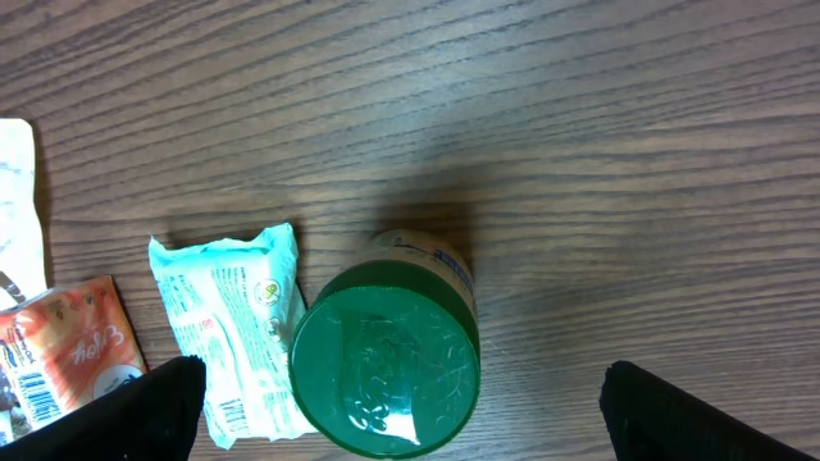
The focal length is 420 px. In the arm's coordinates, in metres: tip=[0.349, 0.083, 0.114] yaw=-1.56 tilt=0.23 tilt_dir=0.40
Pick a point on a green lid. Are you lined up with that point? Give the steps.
Green lid: at (386, 341)
Going straight down, the gripper lands at: (416, 316)
Error right in the image ≈ -0.010 m
Error up in the image ≈ -0.009 m
Image right, in the arm's axes = (cos(yaw), sin(yaw)) = (cos(-1.56), sin(-1.56)) = (0.011, -1.000)
Image up, in the arm's axes = (-sin(yaw), cos(yaw)) = (1.000, 0.011)
Move = error right · image right + error up · image up = -0.010 · (0.011, -1.000) + (-0.009) · (1.000, 0.011) = (-0.009, 0.010) m
New position = tip + move = (0.349, 0.083) + (-0.009, 0.010) = (0.340, 0.093) m
Distance to move = √((-0.009)² + 0.010²) = 0.013 m
Lined up (within 0.02 m)? 0.013 < 0.02, so yes
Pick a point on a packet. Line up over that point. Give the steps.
Packet: at (226, 279)
Going straight down, the gripper lands at: (416, 316)
Error right in the image ≈ -0.096 m
Error up in the image ≈ -0.013 m (measured in the arm's xy plane; from this camera angle, the point appears above the landing spot)
Image right, in the arm's axes = (cos(yaw), sin(yaw)) = (cos(-1.56), sin(-1.56)) = (0.011, -1.000)
Image up, in the arm's axes = (-sin(yaw), cos(yaw)) = (1.000, 0.011)
Move = error right · image right + error up · image up = -0.096 · (0.011, -1.000) + (-0.013) · (1.000, 0.011) = (-0.014, 0.096) m
New position = tip + move = (0.349, 0.083) + (-0.014, 0.096) = (0.335, 0.179) m
Distance to move = √((-0.014)² + 0.096²) = 0.097 m
Lined up to begin with (within 0.02 m)? 0.097 ≥ 0.02, so no
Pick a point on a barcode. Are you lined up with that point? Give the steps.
Barcode: at (232, 407)
Going straight down, the gripper lands at: (416, 316)
Error right in the image ≈ -0.105 m
Error up in the image ≈ -0.091 m
Image right, in the arm's axes = (cos(yaw), sin(yaw)) = (cos(-1.56), sin(-1.56)) = (0.011, -1.000)
Image up, in the arm's axes = (-sin(yaw), cos(yaw)) = (1.000, 0.011)
Move = error right · image right + error up · image up = -0.105 · (0.011, -1.000) + (-0.091) · (1.000, 0.011) = (-0.092, 0.104) m
New position = tip + move = (0.349, 0.083) + (-0.092, 0.104) = (0.257, 0.187) m
Distance to move = √((-0.092)² + 0.104²) = 0.139 m
Lined up (within 0.02 m)? 0.139 ≥ 0.02, so no
